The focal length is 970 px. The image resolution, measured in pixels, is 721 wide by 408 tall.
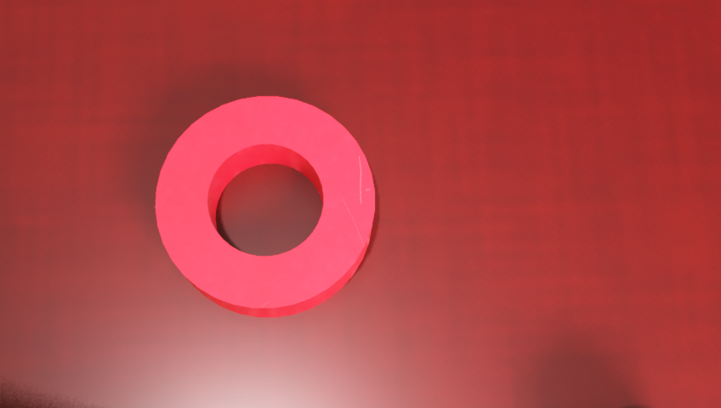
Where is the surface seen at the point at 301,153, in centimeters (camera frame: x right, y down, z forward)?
(-1.7, -1.4, 27.0)

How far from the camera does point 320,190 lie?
0.911 feet

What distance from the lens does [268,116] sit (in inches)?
10.71

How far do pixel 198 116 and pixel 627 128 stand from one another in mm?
130

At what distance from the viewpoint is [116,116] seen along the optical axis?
291mm

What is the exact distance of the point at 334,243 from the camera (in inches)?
10.38

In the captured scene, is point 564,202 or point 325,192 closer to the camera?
point 325,192

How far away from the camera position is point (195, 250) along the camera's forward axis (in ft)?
0.860

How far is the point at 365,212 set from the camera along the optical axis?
26.6cm

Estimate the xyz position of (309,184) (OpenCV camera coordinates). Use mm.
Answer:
(-15, -6, 287)

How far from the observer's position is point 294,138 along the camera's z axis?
0.271m

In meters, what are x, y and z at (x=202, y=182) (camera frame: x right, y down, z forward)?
(-0.044, -0.006, 0.267)

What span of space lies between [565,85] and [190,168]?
0.117m

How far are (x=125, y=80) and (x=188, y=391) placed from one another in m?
0.096

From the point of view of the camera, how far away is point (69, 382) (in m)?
0.271

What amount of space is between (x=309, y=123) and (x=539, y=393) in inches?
3.95

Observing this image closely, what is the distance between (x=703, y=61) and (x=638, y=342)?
0.298ft

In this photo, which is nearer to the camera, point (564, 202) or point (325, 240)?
point (325, 240)

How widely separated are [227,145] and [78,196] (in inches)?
1.98

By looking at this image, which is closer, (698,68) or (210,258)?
(210,258)

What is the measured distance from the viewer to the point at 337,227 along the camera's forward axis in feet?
0.869
